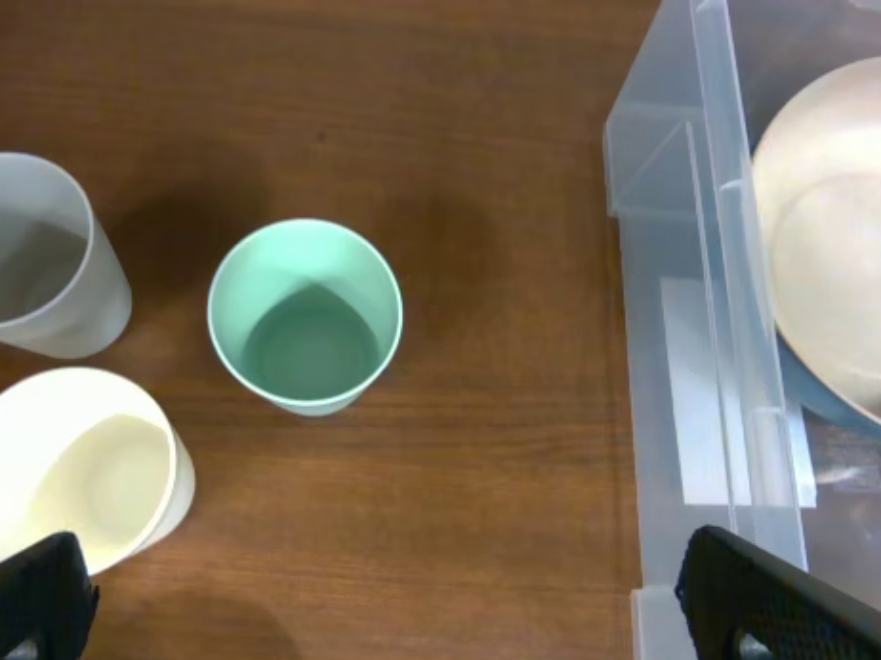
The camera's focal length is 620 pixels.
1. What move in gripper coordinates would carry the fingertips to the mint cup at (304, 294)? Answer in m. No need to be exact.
left: 0.04 m, down: 0.04 m and forward: 0.22 m
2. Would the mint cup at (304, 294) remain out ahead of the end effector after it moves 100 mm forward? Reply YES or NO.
YES
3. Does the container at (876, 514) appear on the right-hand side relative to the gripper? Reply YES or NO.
YES
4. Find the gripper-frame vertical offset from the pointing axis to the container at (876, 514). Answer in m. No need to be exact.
down: 0.15 m
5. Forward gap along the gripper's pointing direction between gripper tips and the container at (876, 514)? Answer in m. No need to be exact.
0.18 m
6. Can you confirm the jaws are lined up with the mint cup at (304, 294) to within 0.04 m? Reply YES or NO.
NO
